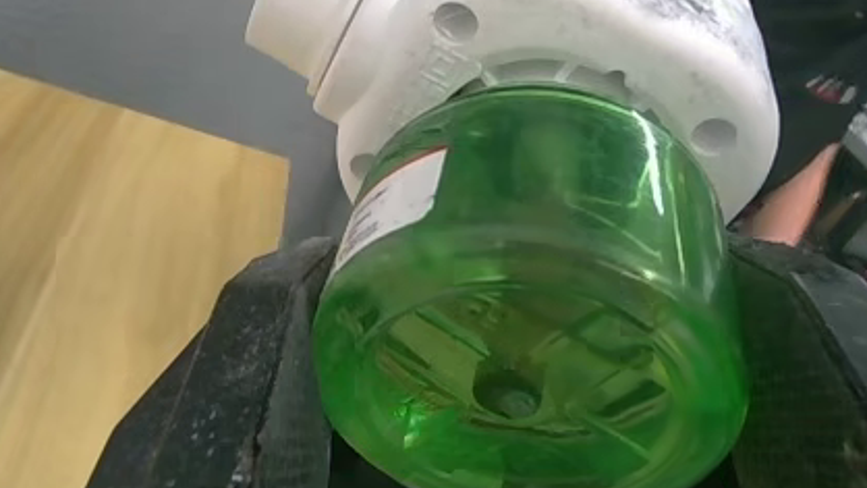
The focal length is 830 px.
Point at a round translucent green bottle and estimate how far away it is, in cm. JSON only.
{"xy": [525, 337], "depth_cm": 7.8}
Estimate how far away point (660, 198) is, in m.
0.080
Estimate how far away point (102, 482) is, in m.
0.061
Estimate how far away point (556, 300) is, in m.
0.074
